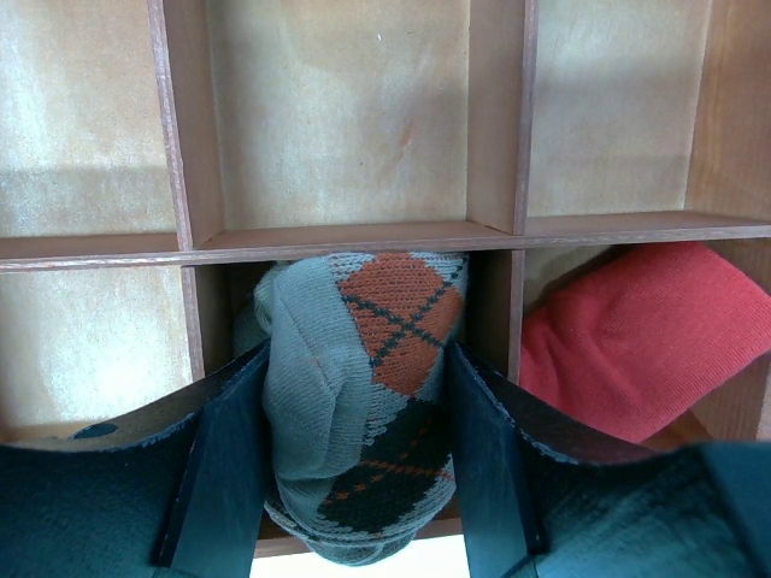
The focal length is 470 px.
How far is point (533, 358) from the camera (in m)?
0.156
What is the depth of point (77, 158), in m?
0.145
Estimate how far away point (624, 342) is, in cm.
14.4
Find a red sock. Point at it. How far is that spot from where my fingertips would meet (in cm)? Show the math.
Where the fingertips would meet: at (365, 348), depth ≈ 14.9 cm
Red sock: at (628, 346), depth ≈ 14.4 cm
Ahead = object depth − fingertip depth = 14.4 − 14.9 = -0.5 cm
Right of the fingertips ≈ 8.1 cm
Down from the fingertips ≈ -0.1 cm
Distance = √(ahead² + right² + down²) = √((-0.5)² + 8.1² + (-0.1)²) = 8.1 cm
